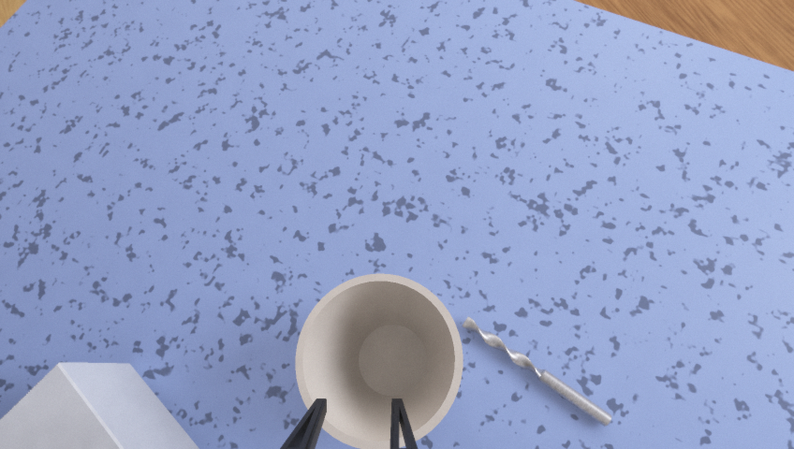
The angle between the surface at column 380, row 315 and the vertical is 17°.
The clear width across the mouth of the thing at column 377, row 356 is 2.3 inches.
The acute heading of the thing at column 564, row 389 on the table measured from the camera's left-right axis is 36°.
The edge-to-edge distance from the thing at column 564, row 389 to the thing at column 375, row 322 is 0.7 inches.
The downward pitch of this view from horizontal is 71°.
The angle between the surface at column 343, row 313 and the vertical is 11°.
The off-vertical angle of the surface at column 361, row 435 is 6°.
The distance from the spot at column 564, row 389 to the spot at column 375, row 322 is 3.6 inches.
